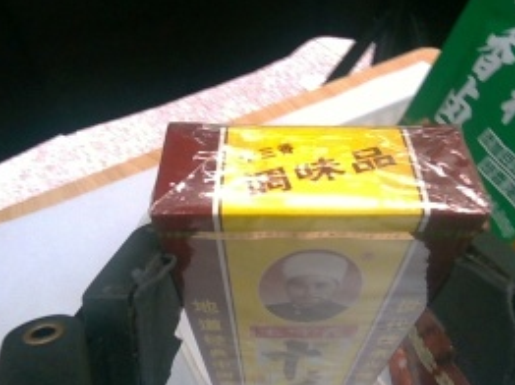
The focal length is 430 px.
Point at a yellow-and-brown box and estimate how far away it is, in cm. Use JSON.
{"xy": [317, 219], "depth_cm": 6.8}
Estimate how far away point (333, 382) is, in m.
0.14
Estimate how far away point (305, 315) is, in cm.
9.1
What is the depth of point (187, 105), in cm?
143.3
